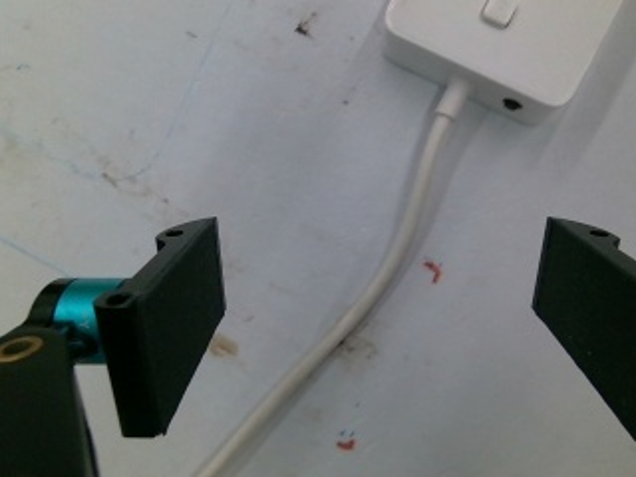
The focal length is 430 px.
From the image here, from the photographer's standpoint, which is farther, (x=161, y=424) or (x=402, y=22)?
(x=402, y=22)

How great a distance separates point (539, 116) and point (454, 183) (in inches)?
1.86

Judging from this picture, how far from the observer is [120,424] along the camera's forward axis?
77 millimetres

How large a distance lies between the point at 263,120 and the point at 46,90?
0.121 metres

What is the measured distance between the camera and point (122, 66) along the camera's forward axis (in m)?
0.232

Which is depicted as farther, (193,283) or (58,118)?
(58,118)

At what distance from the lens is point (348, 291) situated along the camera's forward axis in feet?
0.705

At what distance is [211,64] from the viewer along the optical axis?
8.81 inches

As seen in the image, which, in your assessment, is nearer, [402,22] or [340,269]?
[402,22]

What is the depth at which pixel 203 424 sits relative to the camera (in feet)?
0.747

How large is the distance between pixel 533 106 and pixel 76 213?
0.233 metres

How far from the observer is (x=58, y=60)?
23.7cm

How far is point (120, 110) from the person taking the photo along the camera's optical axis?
0.762 feet

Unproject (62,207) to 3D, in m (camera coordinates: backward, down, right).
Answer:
(-0.238, -0.017, -0.137)

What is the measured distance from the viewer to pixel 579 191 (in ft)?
0.646

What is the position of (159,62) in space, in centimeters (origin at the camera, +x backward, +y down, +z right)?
(-22.8, -9.1, -8.2)

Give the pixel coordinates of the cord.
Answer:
(388, 269)

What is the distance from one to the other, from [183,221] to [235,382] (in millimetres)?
87
